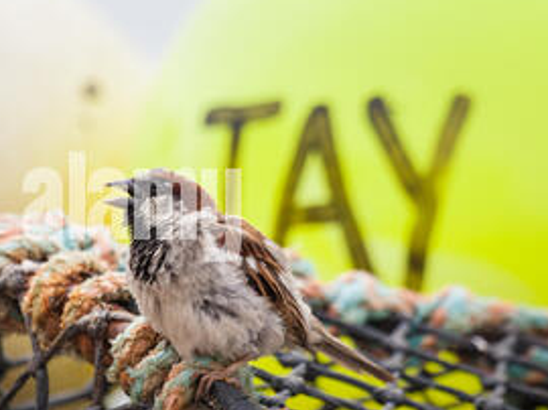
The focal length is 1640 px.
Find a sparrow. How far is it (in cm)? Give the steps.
Location: (216, 279)
Endpoints: (108, 185), (390, 380)
Size in the image = sqrt((390 - 108)^2 + (380 - 185)^2) = 343 px
Real size ≈ 14.2 cm
Depth = focal length * real size / size in the image = 1640 * 14.2 / 343 = 67.9 cm
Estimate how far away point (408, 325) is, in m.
0.853
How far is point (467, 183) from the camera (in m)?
0.854
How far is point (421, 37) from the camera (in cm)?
86.7
